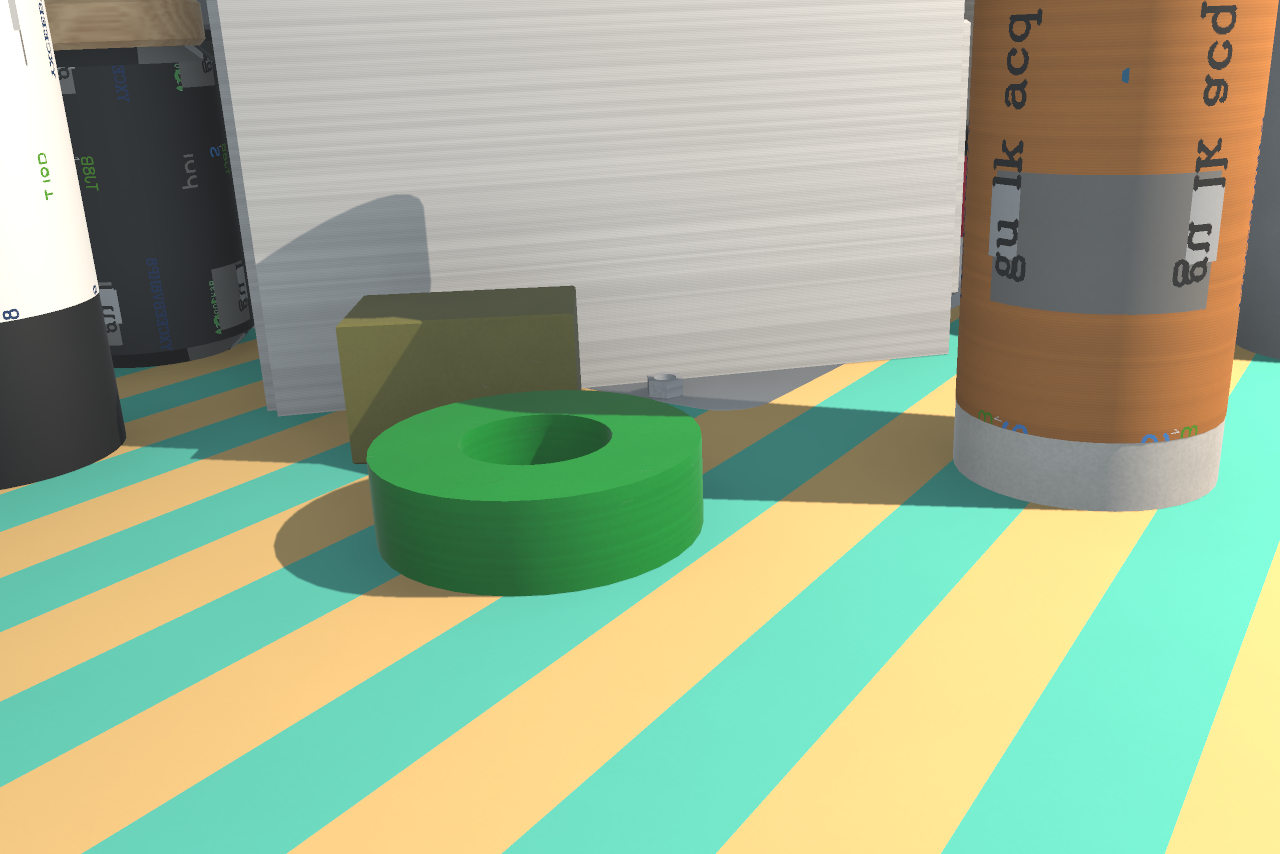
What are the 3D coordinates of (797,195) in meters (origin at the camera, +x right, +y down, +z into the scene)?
(0.045, -0.067, 0.336)

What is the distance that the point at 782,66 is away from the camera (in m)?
0.324

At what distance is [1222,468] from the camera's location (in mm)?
262

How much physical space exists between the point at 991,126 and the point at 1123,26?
0.031 m

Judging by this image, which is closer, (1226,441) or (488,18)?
(1226,441)

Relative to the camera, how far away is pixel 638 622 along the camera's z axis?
0.669 feet

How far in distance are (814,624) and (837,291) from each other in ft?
0.549

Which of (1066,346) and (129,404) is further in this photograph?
(129,404)

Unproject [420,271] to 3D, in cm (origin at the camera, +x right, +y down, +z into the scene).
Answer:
(-6.1, -4.3, 32.2)

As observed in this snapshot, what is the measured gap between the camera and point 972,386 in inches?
10.04

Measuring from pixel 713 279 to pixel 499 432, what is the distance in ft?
0.355

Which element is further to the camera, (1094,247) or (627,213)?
(627,213)

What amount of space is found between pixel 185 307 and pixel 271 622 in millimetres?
203

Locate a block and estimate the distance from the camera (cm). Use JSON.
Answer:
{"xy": [452, 352], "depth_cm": 27.9}

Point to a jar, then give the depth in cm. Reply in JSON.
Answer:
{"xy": [153, 177], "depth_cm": 36.5}

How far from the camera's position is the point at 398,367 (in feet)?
0.916

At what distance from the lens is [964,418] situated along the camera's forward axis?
261mm

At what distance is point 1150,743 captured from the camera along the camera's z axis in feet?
0.538

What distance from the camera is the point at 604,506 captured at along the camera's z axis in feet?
0.700
